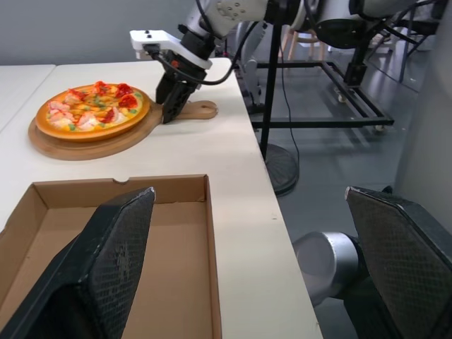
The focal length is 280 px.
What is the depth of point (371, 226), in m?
0.09
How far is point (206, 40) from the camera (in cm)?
40.1
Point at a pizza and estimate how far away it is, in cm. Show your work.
Position in the image: (99, 106)
Endpoints: (46, 120), (143, 94)
Size in pixels = √((143 - 46)² + (120 - 94)²) = 100 px
Real size ≈ 14.4 cm
Distance = focal length × real size / size in pixels = 280 × 14.4 / 100 = 40.3 cm
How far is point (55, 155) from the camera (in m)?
0.38
